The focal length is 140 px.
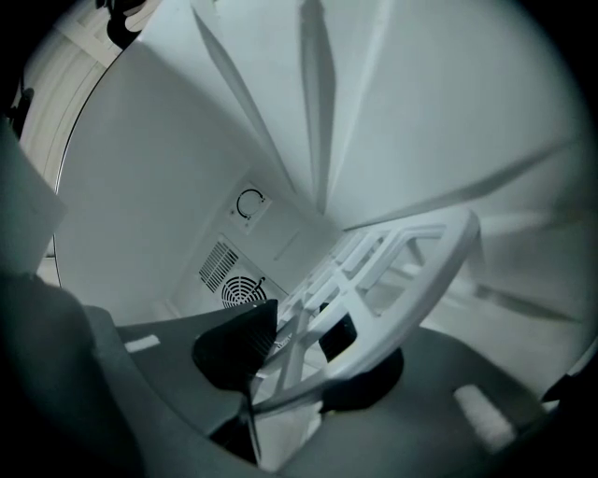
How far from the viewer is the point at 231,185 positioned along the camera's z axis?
0.667ft

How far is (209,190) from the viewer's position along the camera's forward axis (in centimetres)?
18.0

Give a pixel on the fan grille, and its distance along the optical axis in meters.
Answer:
(241, 292), 0.199 meters

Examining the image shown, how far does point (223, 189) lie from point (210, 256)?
11.4 cm

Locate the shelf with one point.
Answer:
(436,280)

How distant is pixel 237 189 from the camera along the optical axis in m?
0.21

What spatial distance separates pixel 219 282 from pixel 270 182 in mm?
185

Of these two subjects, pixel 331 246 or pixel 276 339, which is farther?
pixel 331 246

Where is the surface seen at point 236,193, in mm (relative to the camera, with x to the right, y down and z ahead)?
(-100, -66, 210)

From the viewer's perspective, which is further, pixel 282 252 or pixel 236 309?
pixel 282 252

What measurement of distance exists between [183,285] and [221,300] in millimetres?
99

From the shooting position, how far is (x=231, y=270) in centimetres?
21.2

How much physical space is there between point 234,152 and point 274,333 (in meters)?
0.21

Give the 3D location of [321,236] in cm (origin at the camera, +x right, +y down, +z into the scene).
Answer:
(3.1, 0.2, 19.5)

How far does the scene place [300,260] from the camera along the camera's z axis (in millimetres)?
198

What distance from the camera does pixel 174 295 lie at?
23.0 centimetres

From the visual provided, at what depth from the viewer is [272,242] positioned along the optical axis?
0.667 feet

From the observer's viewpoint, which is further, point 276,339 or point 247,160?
point 247,160

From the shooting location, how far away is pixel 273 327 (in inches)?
3.54
